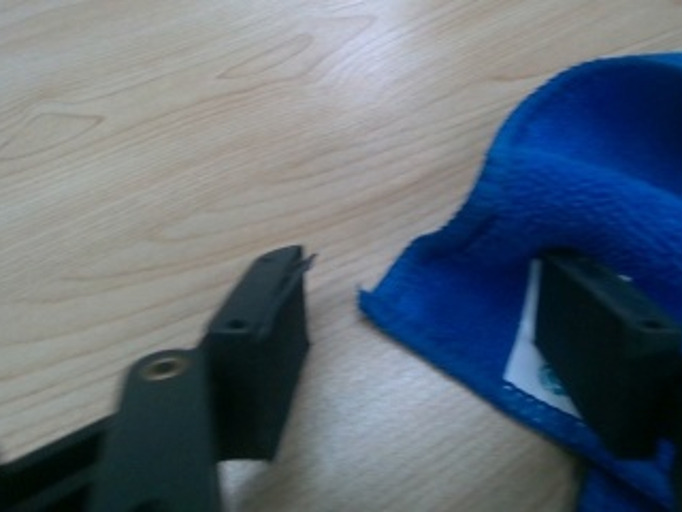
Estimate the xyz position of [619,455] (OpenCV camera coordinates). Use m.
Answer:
(0.043, 0.031, 0.067)

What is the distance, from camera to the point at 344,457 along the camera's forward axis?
9.5 centimetres

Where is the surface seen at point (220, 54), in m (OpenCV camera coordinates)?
(-0.041, -0.069, 0.161)

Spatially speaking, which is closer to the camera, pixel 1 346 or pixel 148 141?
pixel 1 346

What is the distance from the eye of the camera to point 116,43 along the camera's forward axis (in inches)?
6.49

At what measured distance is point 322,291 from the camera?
115 mm

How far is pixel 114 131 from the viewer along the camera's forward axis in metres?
0.14

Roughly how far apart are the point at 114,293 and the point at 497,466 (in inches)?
3.81

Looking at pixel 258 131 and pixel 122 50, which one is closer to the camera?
pixel 258 131

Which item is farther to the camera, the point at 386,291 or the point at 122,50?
the point at 122,50

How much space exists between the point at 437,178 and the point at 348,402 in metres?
0.07

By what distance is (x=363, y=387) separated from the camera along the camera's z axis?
0.10 metres

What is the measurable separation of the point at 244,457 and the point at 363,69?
0.13m

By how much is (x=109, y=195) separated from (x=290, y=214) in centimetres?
5.0

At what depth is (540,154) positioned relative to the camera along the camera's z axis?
0.264 ft

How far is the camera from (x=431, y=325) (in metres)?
0.10

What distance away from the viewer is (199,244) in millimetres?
123

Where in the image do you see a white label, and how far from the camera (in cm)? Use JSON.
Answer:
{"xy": [527, 342], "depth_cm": 8.9}
